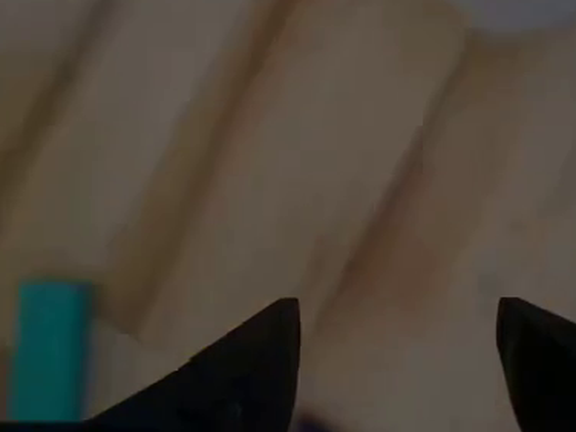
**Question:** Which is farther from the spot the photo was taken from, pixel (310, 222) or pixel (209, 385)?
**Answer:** pixel (310, 222)

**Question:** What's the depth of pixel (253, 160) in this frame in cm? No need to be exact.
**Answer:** 22 centimetres

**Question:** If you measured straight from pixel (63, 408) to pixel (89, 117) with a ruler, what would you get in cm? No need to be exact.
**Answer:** 12 centimetres

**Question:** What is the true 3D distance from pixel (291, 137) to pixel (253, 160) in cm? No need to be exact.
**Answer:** 2 centimetres

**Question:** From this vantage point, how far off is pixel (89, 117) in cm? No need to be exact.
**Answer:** 22 centimetres

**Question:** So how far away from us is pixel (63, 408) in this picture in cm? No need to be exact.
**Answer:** 21 centimetres

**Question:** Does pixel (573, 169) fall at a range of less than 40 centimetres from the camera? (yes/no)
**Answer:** yes

